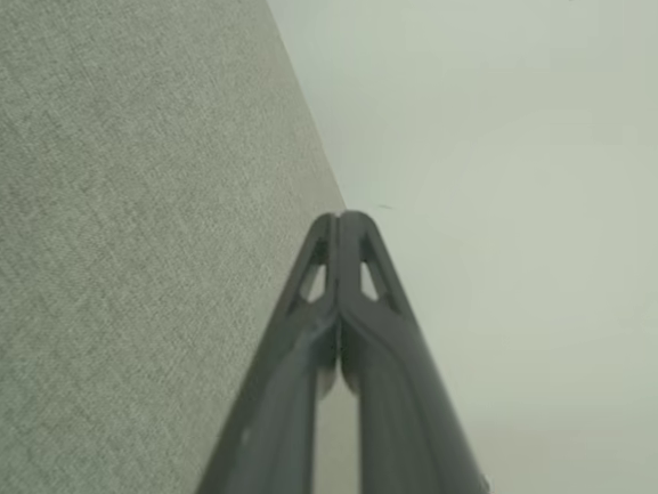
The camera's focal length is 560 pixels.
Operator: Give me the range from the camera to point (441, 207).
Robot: ~68 centimeters
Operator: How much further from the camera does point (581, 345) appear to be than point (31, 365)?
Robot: ~59 centimeters
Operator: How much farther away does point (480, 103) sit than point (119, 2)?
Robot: ~36 centimeters
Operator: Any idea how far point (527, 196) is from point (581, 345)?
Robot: ~24 centimeters
